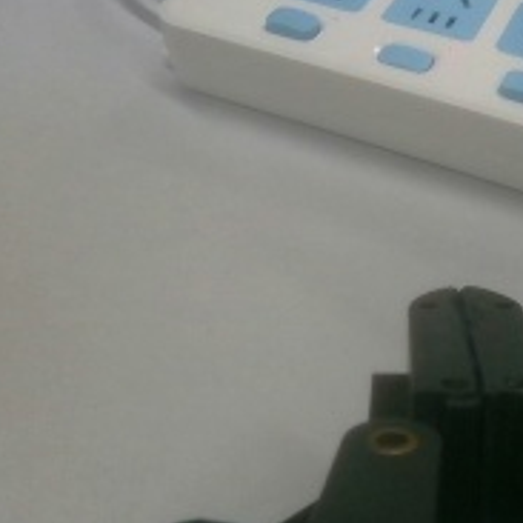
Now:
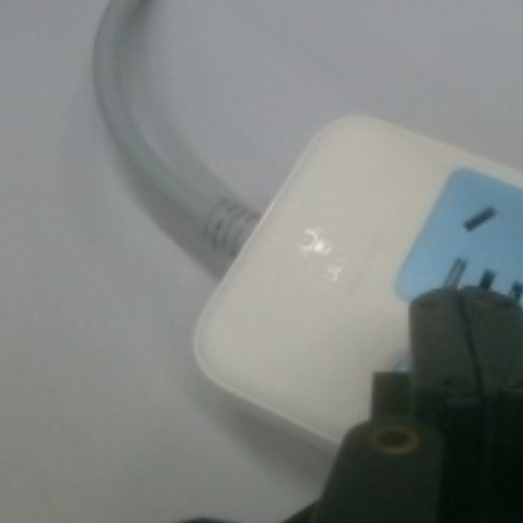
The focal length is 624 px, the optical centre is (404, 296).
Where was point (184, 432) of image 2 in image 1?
[147, 100]
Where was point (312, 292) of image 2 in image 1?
out of view
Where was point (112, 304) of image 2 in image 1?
[104, 48]
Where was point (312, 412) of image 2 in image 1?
[225, 32]
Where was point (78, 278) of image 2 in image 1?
[82, 38]
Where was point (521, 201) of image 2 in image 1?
out of view
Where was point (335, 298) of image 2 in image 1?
out of view
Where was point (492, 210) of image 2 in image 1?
out of view
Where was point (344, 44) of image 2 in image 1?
out of view
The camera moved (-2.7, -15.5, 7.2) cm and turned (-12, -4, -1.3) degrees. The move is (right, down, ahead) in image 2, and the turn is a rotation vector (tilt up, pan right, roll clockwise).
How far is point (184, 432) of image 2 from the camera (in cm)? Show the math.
Match in image 1: (147, 100)
Lens distortion: small
With the camera's turn undone = (147, 100) rotated by (12, 4, 1.3) degrees = (182, -54)
Disparity in y = -54 - 432 = -486 px
Pixels from centre = -54 - 296 = -350 px
Depth = (focal length × move down - pixels from centre × move ahead) / disparity = (624 × (-15.5) - (-350) × 7.2) / (-486) = (-9672 - (-2520)) / (-486) = -7152 / (-486) = 14.7 cm
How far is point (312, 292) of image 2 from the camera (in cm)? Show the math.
Match in image 1: out of view, so can't triangulate
Depth ≈ 12.8 cm
